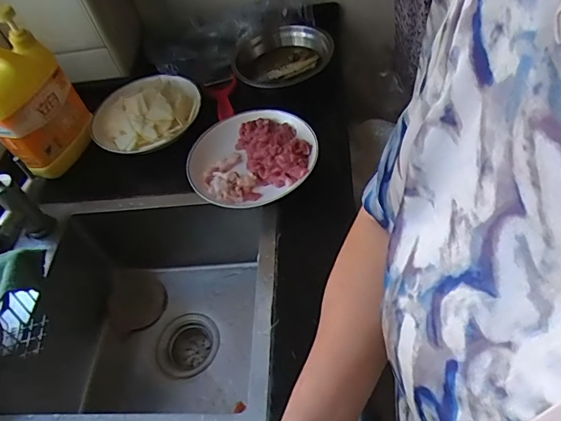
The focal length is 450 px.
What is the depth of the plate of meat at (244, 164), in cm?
68.8
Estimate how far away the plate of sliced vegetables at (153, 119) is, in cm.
79.8
